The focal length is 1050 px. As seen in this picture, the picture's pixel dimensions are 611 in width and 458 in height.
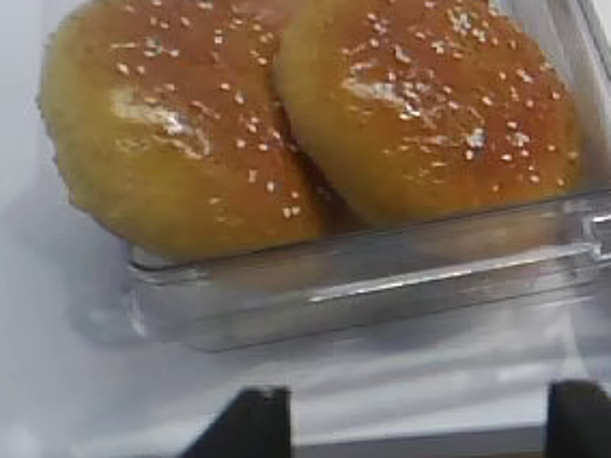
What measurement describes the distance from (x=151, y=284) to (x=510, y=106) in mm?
98

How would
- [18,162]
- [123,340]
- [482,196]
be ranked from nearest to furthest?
[482,196] → [123,340] → [18,162]

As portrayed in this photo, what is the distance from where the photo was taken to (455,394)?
0.908ft

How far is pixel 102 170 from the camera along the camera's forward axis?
255 millimetres

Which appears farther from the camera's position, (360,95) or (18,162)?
(18,162)

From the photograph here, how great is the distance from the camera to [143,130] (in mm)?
254

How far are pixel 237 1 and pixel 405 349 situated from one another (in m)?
0.123

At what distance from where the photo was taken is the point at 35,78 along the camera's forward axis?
370mm

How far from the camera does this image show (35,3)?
392 mm

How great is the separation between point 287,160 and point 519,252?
0.063 m

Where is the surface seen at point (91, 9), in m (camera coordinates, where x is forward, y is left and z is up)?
(0.275, 0.053, 0.055)

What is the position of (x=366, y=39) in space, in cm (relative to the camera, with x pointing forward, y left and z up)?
(26.0, -1.5, 4.6)

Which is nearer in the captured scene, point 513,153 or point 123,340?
point 513,153

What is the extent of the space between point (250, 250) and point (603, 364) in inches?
3.90

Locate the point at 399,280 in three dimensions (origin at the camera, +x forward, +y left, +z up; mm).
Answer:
(253, -23, -12)

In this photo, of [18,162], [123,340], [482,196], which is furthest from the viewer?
[18,162]

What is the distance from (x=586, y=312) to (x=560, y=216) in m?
0.050

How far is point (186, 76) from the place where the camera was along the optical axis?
0.865 feet

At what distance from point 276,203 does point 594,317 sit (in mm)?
94

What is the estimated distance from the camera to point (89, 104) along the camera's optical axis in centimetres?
25.7

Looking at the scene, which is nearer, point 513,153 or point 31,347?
point 513,153

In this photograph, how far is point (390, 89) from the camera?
254mm

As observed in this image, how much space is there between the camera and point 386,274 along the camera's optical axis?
0.253 m
